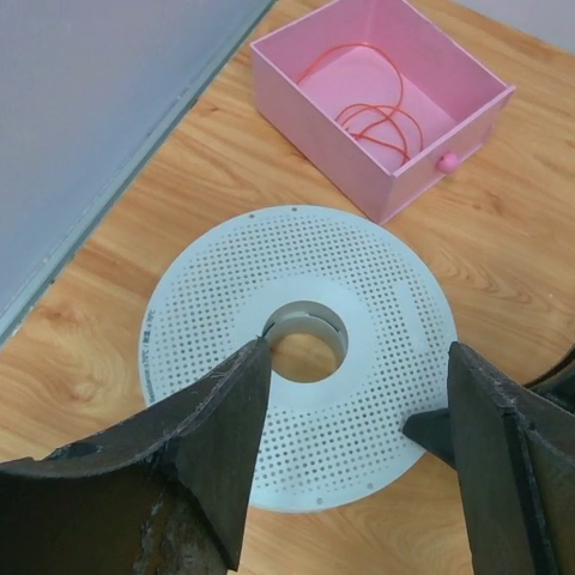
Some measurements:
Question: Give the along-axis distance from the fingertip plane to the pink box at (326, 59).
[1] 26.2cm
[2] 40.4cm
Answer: 2

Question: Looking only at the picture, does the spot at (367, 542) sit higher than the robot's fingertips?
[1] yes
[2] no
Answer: 2

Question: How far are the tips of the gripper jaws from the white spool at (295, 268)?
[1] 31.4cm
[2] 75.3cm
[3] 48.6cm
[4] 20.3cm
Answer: 4

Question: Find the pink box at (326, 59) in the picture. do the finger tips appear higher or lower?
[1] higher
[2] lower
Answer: 2

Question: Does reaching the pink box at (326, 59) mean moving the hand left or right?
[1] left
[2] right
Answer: 1

